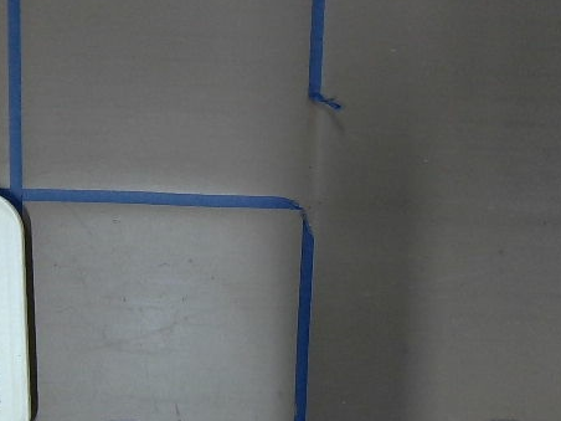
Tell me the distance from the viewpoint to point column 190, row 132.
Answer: approx. 46.6 cm
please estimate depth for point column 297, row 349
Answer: approx. 48.2 cm
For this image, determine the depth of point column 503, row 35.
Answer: approx. 46.3 cm
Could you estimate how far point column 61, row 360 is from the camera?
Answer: approx. 48.1 cm
